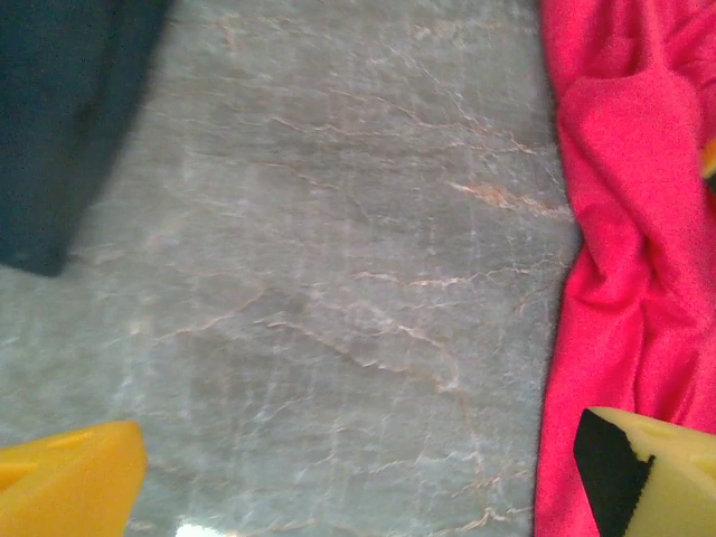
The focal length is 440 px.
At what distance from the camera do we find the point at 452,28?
0.771 ft

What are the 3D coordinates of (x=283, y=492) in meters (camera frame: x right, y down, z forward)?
(-0.032, 0.104, 0.203)

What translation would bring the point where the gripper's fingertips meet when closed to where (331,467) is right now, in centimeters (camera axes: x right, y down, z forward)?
(-1.1, 5.9, 11.4)

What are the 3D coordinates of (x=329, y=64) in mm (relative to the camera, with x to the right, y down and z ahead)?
(-12, -104, 222)

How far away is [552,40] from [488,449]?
217 mm

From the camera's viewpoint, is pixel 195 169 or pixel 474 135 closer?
pixel 195 169

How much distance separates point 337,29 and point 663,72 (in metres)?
0.164

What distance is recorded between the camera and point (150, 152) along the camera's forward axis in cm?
20.4

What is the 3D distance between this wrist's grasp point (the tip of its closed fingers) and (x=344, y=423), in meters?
0.123

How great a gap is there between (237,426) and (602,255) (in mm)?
197

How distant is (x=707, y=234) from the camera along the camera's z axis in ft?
0.704

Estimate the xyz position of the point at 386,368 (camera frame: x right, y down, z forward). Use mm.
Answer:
(17, 48, 215)

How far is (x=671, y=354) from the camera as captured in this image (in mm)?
221

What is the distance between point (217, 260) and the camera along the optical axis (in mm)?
206

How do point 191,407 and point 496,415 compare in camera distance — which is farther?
point 496,415

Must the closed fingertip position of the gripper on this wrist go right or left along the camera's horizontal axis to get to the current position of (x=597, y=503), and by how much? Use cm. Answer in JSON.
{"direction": "right", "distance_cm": 4.8}

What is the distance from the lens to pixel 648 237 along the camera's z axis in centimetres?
21.6

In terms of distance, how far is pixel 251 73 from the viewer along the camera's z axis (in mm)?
215

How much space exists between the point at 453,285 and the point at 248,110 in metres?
0.134

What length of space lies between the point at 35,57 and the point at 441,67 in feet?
0.605

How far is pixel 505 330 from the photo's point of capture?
0.745 ft

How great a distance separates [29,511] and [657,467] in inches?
3.78

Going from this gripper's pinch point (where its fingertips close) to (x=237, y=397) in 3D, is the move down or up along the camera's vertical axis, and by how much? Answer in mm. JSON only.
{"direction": "down", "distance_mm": 24}

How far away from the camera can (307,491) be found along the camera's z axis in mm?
205

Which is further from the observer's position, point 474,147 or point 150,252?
point 474,147
